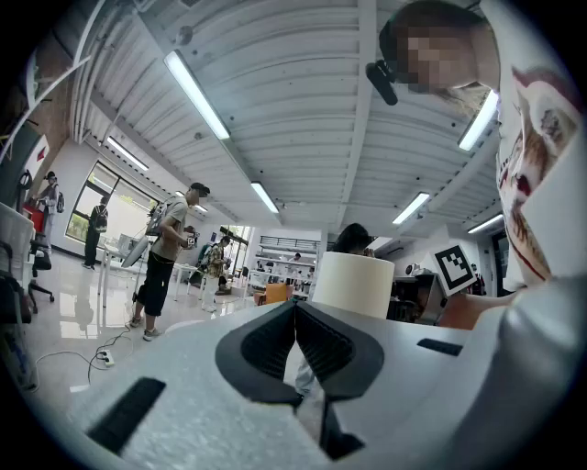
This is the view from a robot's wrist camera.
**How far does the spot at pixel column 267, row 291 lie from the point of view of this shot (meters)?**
2.31 m

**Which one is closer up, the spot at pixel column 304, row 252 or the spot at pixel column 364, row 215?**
the spot at pixel column 364, row 215

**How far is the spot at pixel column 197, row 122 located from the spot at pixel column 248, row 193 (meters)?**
2.08 m

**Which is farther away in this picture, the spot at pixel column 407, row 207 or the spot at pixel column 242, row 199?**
the spot at pixel column 242, row 199

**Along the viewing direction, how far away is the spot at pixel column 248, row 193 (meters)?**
3.51 m

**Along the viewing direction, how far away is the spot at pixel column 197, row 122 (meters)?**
1.56 m

